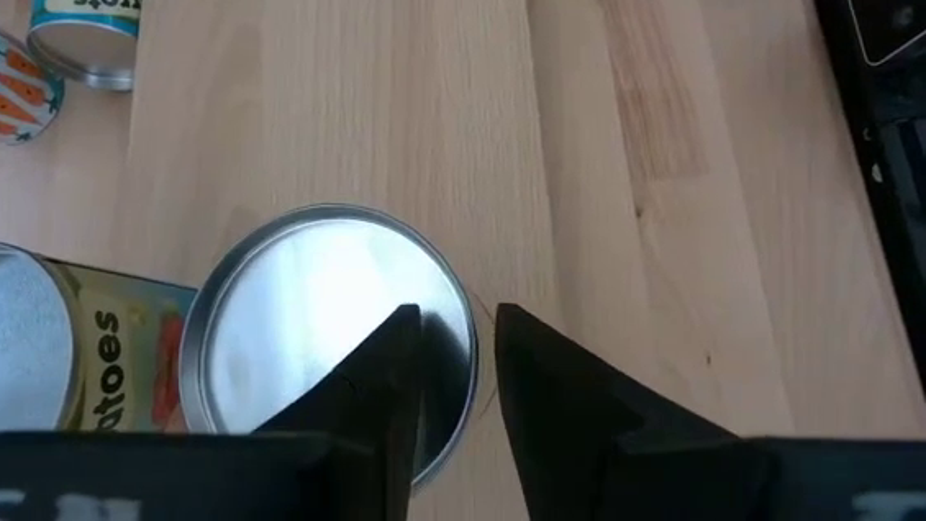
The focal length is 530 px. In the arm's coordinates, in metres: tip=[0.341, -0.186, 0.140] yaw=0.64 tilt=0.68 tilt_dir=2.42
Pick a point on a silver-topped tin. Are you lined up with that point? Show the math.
Silver-topped tin: pixel (328, 333)
Where the gripper would land if it went straight down: (458, 328)
Gap right in the picture ~ -0.031 m
Gap up in the picture ~ 0.000 m
Picture right, in the arm's axes = (cos(yaw), sin(yaw)) = (cos(0.64), sin(0.64)) = (0.802, 0.597)
Picture up, in the arm's axes = (-sin(yaw), cos(yaw)) = (-0.597, 0.802)
Move = gap right * picture right + gap up * picture up = -0.031 * (0.802, 0.597) + 0.000 * (-0.597, 0.802) = (-0.025, -0.019) m
New position = tip + move = (0.341, -0.186) + (-0.025, -0.019) = (0.316, -0.205) m
Length of the move = sqrt((-0.025)**2 + (-0.019)**2) = 0.031 m
Lined up (within 0.02 m)? 0.031 >= 0.02, so no
